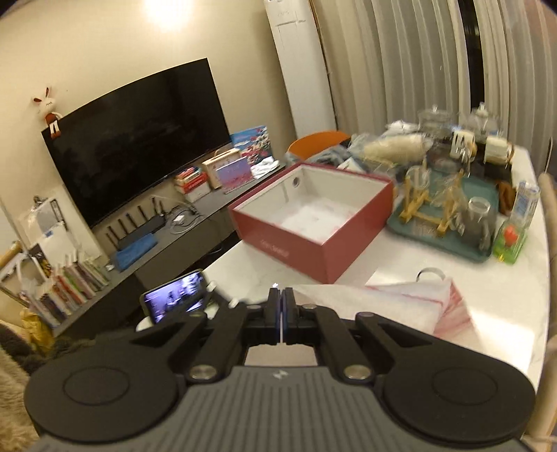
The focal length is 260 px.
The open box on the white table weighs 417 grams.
**Question:** depth of the spot at pixel column 147, row 258
(in m)
**Answer:** Estimated at 1.282 m.

**Question:** camera to the spot at pixel column 127, row 211 distance pls
(in m)
**Answer:** Looks like 1.405 m.

**Question:** Hey, which is nearer the camera, the spot at pixel column 461, row 206 or the red box at column 313, row 216?
**Answer:** Looks like the spot at pixel column 461, row 206.

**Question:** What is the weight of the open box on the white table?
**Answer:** The open box weighs 417 grams.

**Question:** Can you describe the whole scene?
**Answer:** A black gripper at the bottom of the view points towards a white table holding an open box, a tray of glassware and some cloth or plastic. To the left, a large dark screen stands above a dark surface with books and small boxes on it. Pale curtains hang in the background.

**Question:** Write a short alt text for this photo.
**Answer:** A robot gripper's view of a room with an open box and glassware on a white table, next to a large dark screen.

**Question:** If you measured from the camera, would the spot at pixel column 215, row 64 or the spot at pixel column 348, row 282 be closer?
**Answer:** The spot at pixel column 348, row 282, it seems.

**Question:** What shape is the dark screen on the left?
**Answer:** The dark screen is a flat rectangle, seen tilted in the photo.

